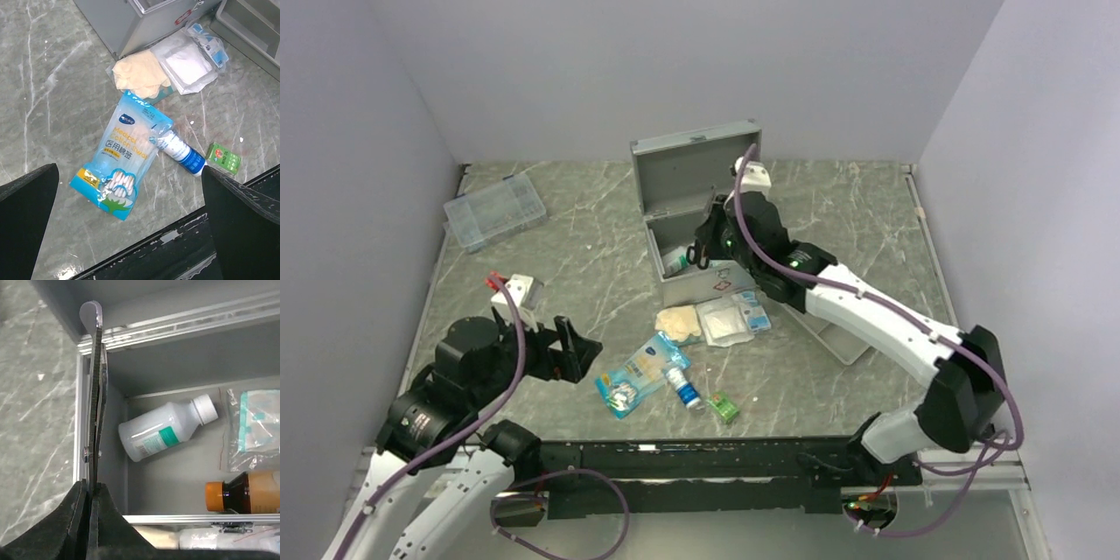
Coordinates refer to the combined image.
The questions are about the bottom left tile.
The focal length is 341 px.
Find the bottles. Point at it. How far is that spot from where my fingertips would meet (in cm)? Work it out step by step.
Where the fingertips would meet: pixel (91, 490), depth ≈ 14.9 cm
Bottles: pixel (165, 426), depth ≈ 34.8 cm
Forward = object depth − fingertip depth = 34.8 − 14.9 = 19.9 cm
Right of the fingertips ≈ 6.9 cm
Down from the fingertips ≈ -4.1 cm
Straight-line distance = √(forward² + right² + down²) = √(19.9² + 6.9² + (-4.1)²) = 21.5 cm
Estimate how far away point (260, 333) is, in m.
0.282
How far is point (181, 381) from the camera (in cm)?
37.4
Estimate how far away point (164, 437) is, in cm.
35.1
